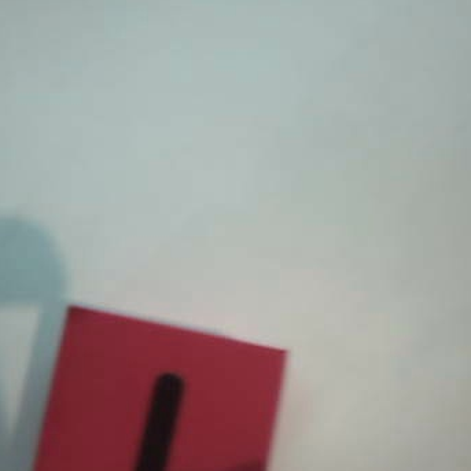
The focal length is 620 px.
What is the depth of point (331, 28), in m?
0.20
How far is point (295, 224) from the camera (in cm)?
19.7
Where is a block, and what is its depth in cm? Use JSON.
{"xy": [161, 419], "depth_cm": 13.9}
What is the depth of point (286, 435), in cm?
19.2
